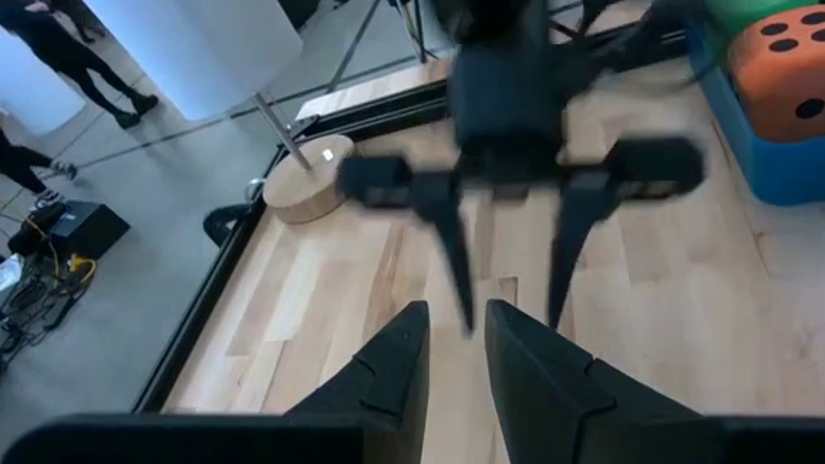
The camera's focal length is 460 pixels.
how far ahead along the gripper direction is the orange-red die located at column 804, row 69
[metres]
Estimated 0.252 metres.
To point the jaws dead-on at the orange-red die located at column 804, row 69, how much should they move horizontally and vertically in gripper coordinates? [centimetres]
It's 26.7 centimetres right and 5.7 centimetres up.
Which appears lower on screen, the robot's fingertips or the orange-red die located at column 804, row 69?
In the picture, the robot's fingertips appear lower than the orange-red die located at column 804, row 69.
